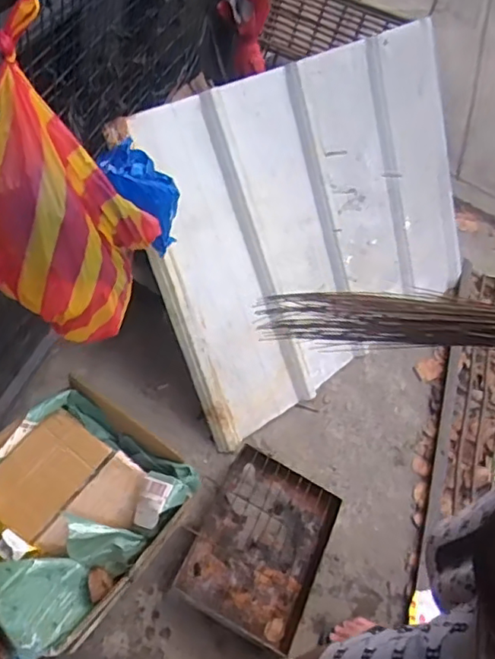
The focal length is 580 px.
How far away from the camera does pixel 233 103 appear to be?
1.340 m

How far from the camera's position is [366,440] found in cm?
156.5

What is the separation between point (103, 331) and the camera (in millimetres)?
970

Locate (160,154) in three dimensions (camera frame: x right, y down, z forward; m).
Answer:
(-0.185, -0.369, 1.235)

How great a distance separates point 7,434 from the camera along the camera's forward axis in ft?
3.112

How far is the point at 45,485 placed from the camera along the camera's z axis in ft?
3.171

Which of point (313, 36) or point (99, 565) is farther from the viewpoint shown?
point (313, 36)

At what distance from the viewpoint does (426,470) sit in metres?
1.574

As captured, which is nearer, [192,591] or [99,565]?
[99,565]

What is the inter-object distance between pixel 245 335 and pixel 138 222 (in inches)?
23.57

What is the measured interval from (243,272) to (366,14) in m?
1.105

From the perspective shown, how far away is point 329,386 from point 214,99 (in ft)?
2.563

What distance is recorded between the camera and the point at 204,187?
129.8cm

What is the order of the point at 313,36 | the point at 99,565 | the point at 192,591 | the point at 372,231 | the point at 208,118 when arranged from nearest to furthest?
the point at 99,565, the point at 192,591, the point at 208,118, the point at 372,231, the point at 313,36

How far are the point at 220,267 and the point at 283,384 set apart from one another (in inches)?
13.97

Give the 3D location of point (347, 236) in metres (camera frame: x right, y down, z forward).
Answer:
(0.271, -0.255, 1.647)

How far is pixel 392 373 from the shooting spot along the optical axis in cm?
168.7

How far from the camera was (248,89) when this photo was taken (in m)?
1.351

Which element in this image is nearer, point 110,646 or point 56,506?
point 56,506

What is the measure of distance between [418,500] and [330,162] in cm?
90.5

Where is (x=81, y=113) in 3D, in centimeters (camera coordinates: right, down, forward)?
(-27.8, -36.0, 96.9)

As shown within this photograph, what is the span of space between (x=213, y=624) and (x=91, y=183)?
869 mm

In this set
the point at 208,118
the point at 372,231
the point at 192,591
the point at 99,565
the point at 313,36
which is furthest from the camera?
the point at 313,36
